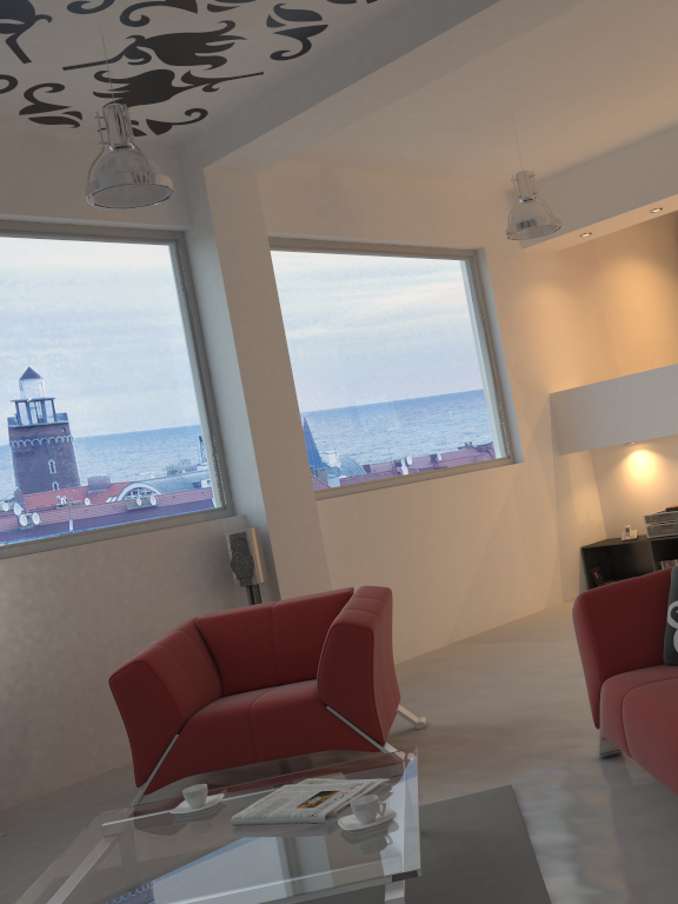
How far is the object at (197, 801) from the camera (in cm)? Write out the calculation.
Opposite edges: (172, 809), (221, 800)
Physical size ≈ 16.3 cm
Size in pixels = √((221 − 172)² + (809 − 800)²) = 50 px
Focal length ≈ 1040 px
Depth = focal length × physical size / size in pixels = 1040 × 16.3 / 50 = 339.0 cm
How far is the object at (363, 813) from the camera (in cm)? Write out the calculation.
Opposite edges: (337, 824), (391, 809)
Physical size ≈ 15.7 cm
Size in pixels = √((391 − 337)² + (824 − 809)²) = 56 px
Depth = focal length × physical size / size in pixels = 1040 × 15.7 / 56 = 291.6 cm
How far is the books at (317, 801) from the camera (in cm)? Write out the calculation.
Opposite edges: (232, 822), (384, 780)
Physical size ≈ 48.0 cm
Size in pixels = √((384 − 232)² + (822 − 780)²) = 158 px
Depth = focal length × physical size / size in pixels = 1040 × 48.0 / 158 = 315.9 cm
